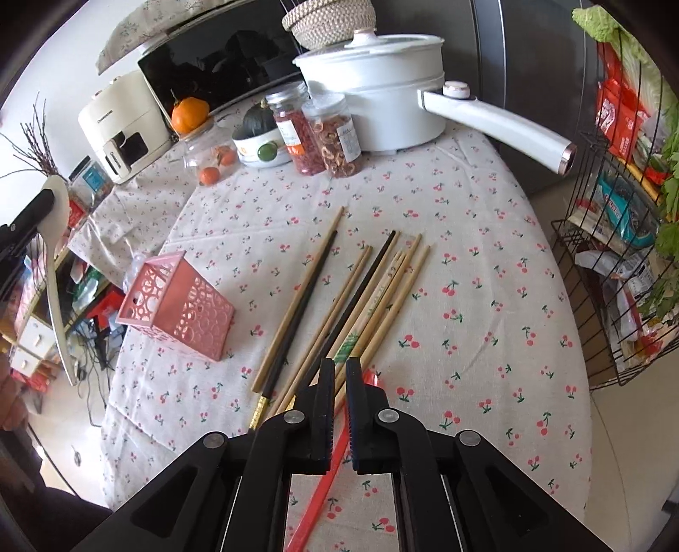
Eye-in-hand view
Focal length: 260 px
Q1. Is the pink perforated basket located at (178,306) at a shallower depth than the red spoon located at (327,484)?
A1. no

Q2. Is the long handle located at (503,127) at less than 10 cm from the camera?
A2. no

Q3. I want the one farther from the camera, the spot at (182,439) or the spot at (257,214). Reply in plain English.
A3. Of the pair the spot at (182,439) and the spot at (257,214), the one farther out is the spot at (257,214).

